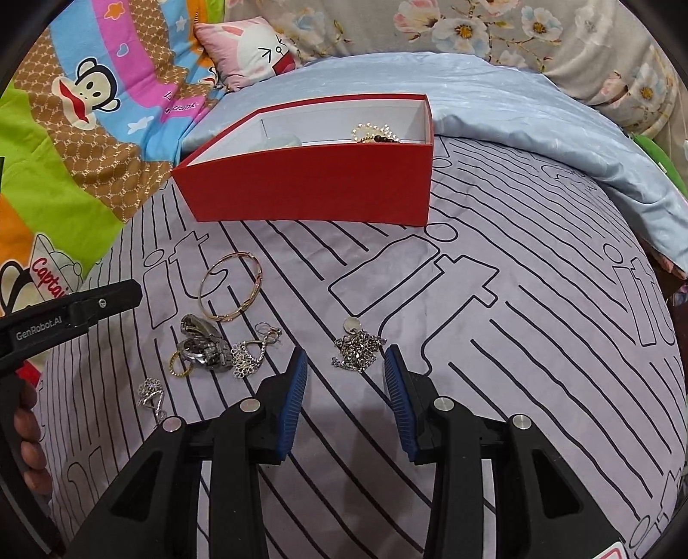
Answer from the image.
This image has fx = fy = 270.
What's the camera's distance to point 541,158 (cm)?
25.2 cm.
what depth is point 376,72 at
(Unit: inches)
21.1 in.
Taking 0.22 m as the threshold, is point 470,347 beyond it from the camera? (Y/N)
N.
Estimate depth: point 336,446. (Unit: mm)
113 mm.
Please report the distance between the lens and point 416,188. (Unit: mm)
165 mm.
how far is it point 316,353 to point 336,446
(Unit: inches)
2.1 in.
